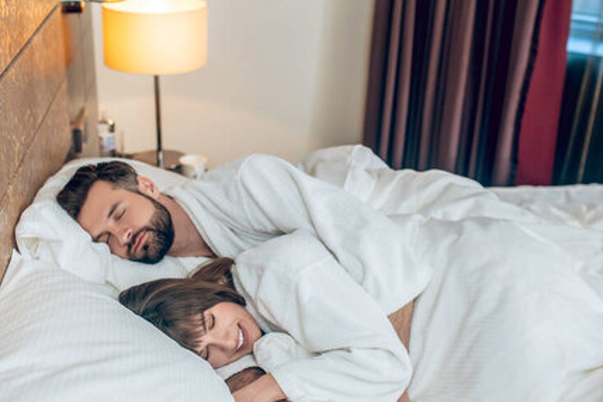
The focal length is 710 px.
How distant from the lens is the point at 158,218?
58.8 inches

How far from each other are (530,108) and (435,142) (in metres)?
0.41

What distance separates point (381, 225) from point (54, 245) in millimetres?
617

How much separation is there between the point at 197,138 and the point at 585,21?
1.61 m

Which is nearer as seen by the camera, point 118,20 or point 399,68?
point 118,20

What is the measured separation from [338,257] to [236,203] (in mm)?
294

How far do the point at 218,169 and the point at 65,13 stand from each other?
59cm

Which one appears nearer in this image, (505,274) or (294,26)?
(505,274)

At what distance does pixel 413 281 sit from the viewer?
1.33 meters

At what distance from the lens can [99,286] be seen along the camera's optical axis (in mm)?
1350

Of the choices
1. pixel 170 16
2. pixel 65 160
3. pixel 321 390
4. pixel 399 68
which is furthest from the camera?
pixel 399 68

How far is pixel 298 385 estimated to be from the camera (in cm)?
117

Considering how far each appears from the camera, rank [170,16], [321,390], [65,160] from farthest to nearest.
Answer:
[170,16] → [65,160] → [321,390]

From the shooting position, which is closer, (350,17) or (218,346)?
(218,346)

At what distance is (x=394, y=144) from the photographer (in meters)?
2.91

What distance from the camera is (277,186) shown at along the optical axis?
58.7 inches

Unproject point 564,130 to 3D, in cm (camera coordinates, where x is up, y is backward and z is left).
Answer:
(25, -259, -94)

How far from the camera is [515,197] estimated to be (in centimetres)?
203

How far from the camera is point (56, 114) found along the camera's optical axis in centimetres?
167

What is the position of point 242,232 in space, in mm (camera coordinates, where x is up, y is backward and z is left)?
(-70, -1562, 130)

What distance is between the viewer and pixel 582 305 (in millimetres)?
1271

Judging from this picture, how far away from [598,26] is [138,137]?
1826 mm

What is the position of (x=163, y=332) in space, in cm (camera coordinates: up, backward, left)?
(-22, -118, 23)
